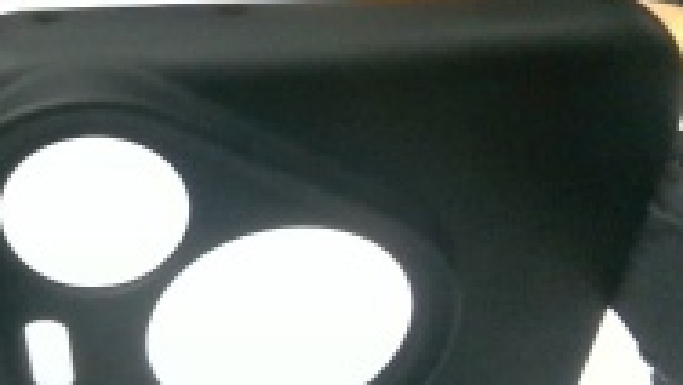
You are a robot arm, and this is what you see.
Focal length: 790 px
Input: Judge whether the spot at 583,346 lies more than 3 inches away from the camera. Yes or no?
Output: Yes.
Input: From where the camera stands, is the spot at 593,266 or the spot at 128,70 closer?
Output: The spot at 128,70.
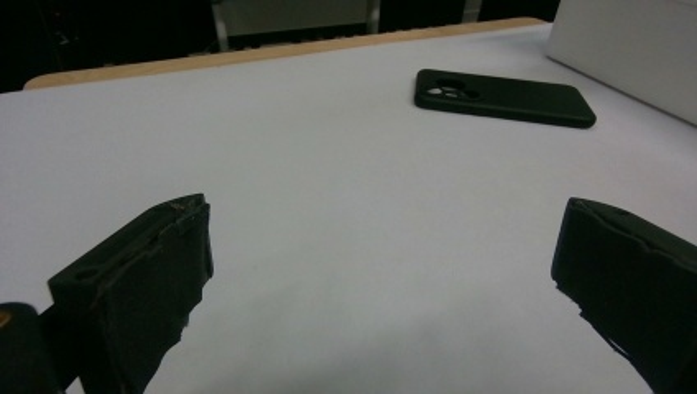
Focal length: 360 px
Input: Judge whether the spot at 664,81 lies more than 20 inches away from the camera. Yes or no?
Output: No.
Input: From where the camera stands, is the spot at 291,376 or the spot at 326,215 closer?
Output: The spot at 291,376.
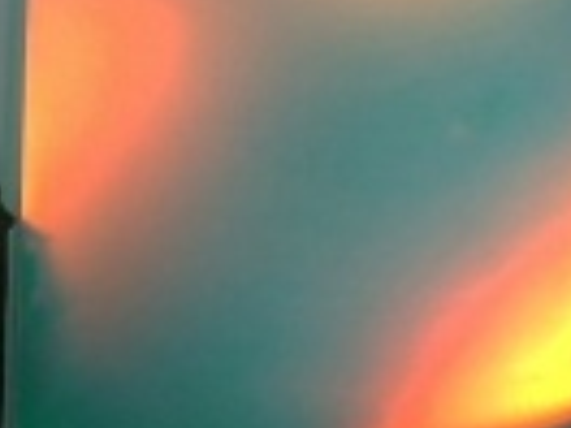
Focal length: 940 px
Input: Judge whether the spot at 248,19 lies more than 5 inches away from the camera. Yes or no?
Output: No.
